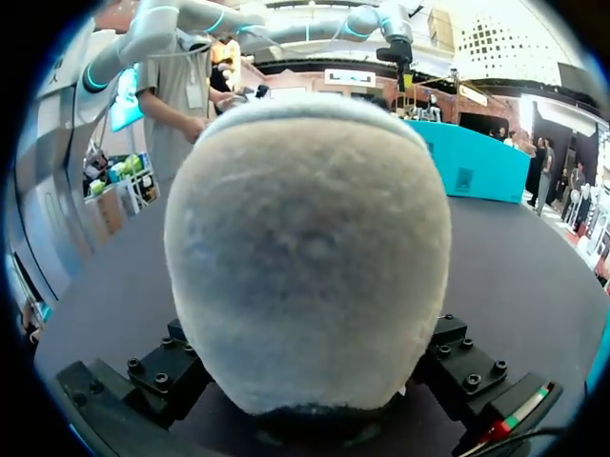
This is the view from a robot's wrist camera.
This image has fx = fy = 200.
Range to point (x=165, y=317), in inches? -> 4.6 inches.
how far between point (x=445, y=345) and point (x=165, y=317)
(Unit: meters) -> 0.186 meters.
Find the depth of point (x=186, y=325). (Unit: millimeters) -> 40 millimeters.
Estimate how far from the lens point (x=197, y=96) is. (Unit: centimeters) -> 63.0 centimeters.
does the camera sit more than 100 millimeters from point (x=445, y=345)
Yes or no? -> No.
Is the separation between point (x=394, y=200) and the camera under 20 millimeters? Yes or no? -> No.
